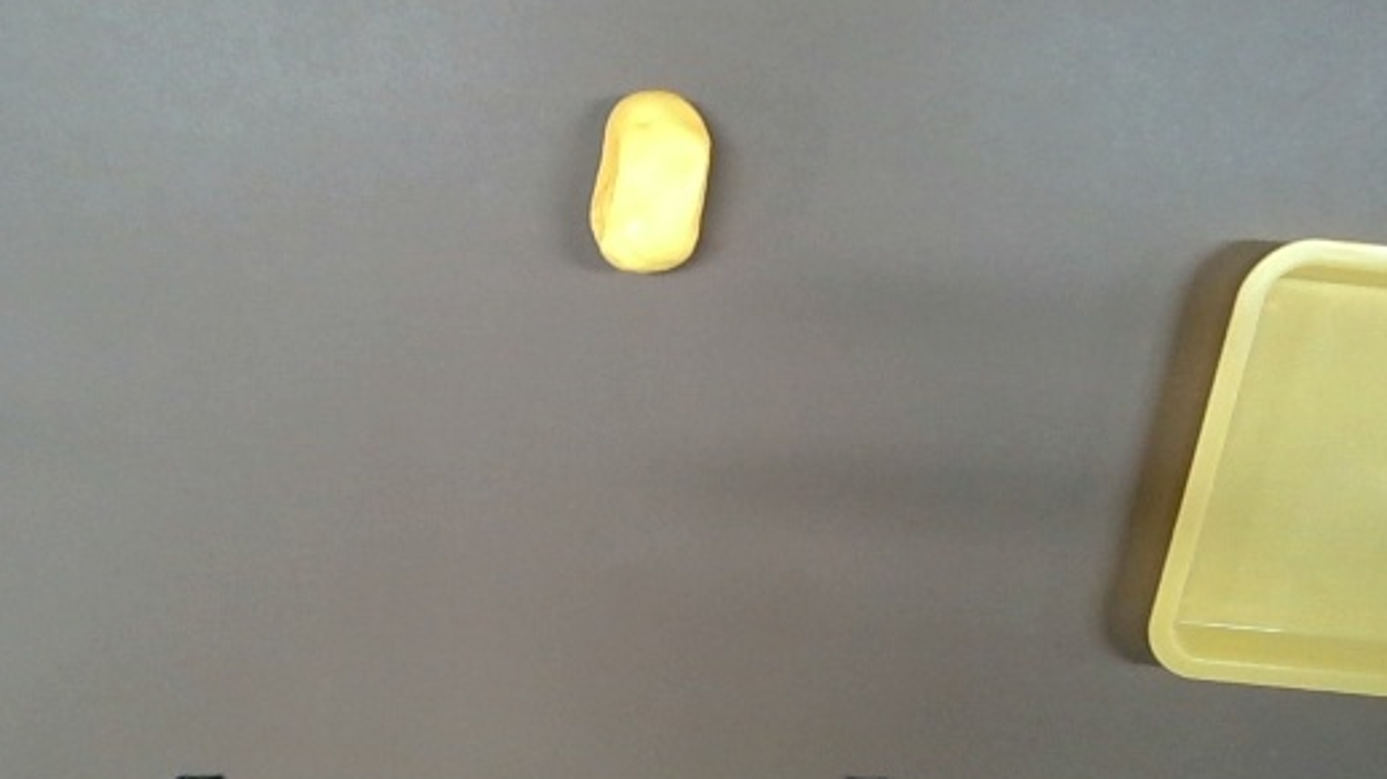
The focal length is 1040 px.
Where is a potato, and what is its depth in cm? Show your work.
Pixel: (649, 180)
Edges: (636, 271), (668, 92)
Size in pixels = √((668 − 636)² + (271 − 92)²) = 182 px
Real size ≈ 9.2 cm
Depth = focal length × real size / size in pixels = 1040 × 9.2 / 182 = 52.6 cm
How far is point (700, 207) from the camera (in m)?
0.536
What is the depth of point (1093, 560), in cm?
62.6
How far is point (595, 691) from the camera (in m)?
0.659
